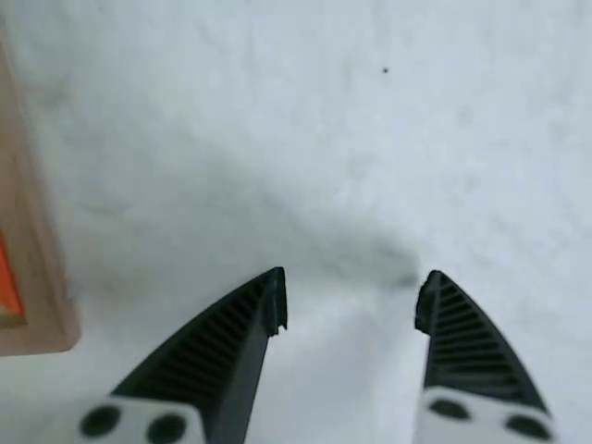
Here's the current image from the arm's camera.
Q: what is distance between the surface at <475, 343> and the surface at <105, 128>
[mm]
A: They're about 107 mm apart.
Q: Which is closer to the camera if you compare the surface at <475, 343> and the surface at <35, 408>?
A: The surface at <475, 343> is closest.
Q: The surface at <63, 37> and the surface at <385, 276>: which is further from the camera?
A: The surface at <385, 276>, by depth.
